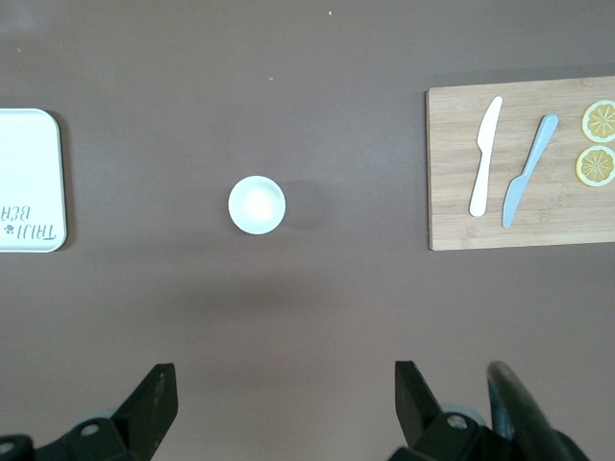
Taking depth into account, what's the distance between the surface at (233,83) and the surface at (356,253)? 31.8 cm
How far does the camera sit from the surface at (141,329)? 60.1 cm
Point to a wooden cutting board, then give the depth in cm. (452,162), 54.6 cm
